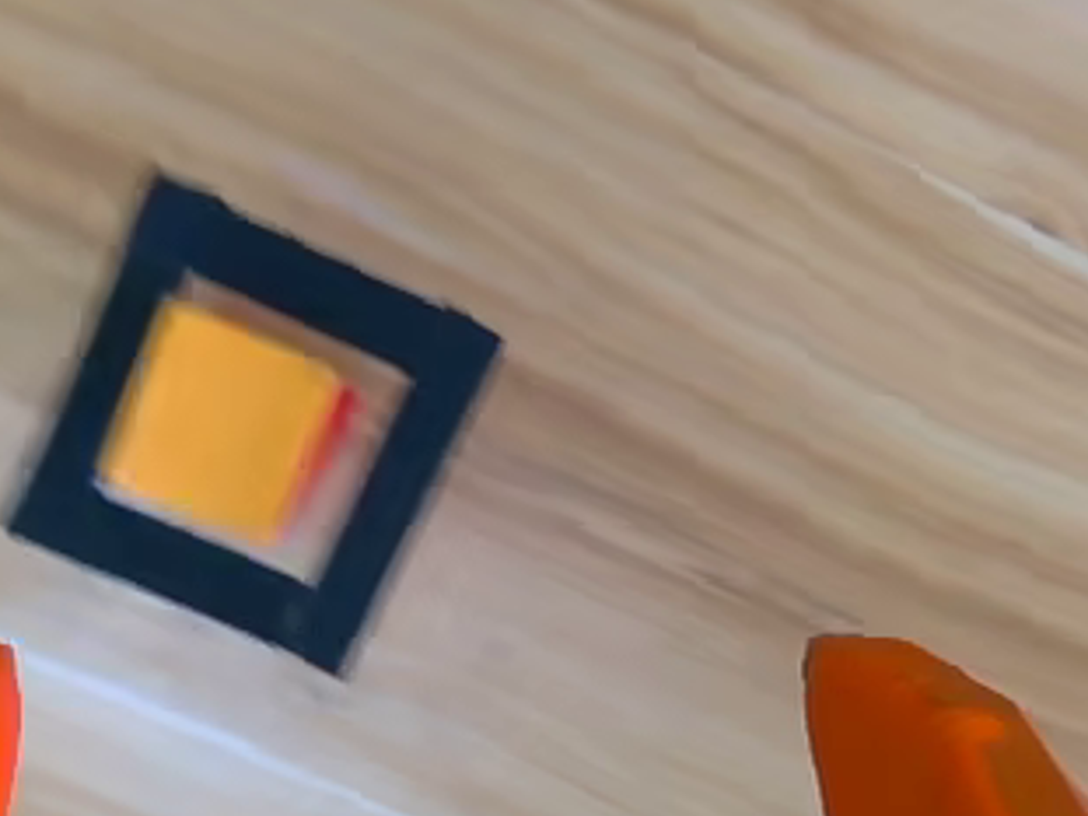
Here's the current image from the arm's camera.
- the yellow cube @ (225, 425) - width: 5 cm
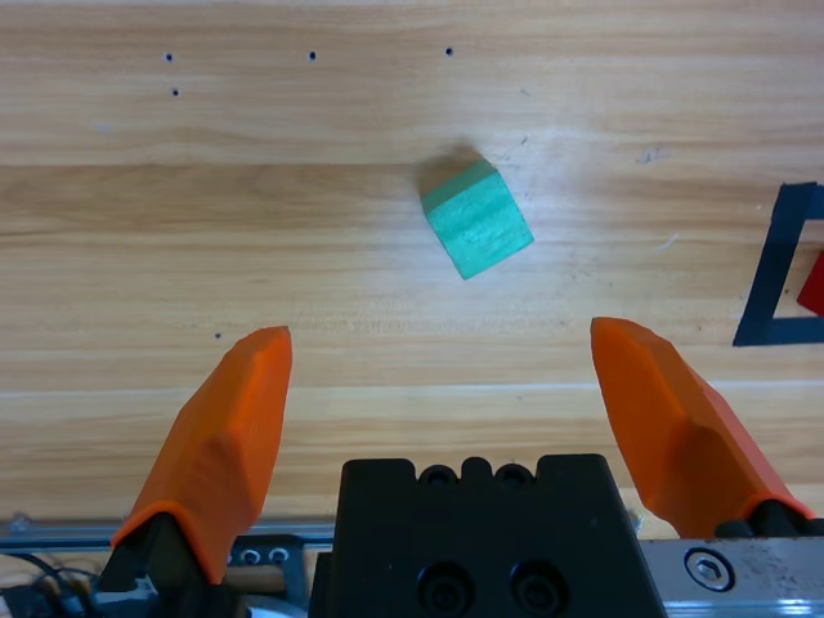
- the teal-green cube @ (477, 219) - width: 4 cm
